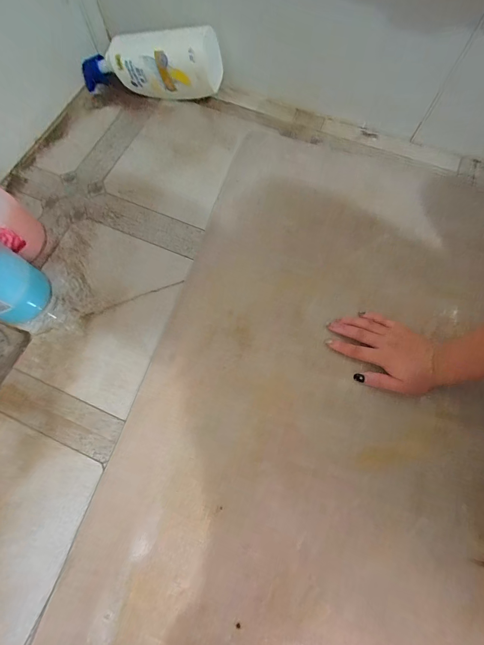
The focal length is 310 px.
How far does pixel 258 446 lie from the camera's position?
0.384m

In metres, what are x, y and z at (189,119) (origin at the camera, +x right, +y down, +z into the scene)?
(-0.097, -0.375, 0.569)

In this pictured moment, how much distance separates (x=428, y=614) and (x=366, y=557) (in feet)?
0.278

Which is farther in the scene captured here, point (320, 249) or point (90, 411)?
point (320, 249)

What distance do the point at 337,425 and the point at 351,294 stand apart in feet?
0.606

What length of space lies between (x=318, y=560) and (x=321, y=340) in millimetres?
256

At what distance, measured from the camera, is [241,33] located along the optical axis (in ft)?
1.884

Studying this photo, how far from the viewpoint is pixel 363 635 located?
322 mm

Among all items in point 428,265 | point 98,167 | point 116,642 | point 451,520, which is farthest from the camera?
point 98,167

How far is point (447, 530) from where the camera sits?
35.2 centimetres

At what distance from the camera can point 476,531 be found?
13.72 inches

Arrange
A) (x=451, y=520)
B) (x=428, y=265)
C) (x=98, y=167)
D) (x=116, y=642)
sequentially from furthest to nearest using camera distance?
1. (x=98, y=167)
2. (x=428, y=265)
3. (x=451, y=520)
4. (x=116, y=642)

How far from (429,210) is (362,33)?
282 mm

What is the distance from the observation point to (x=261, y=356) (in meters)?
0.422

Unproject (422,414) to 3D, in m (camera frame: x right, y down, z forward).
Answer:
(0.226, 0.115, 0.386)

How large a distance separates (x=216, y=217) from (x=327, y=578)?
50.2 centimetres

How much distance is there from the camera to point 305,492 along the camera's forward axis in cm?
36.3

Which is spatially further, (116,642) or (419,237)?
(419,237)

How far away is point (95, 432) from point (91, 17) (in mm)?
727

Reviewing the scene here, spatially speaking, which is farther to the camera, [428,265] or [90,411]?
[428,265]

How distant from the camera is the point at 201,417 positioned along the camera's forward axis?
0.393 metres

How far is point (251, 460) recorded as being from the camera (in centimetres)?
37.7

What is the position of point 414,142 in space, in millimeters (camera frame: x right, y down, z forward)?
(306, -319, 547)
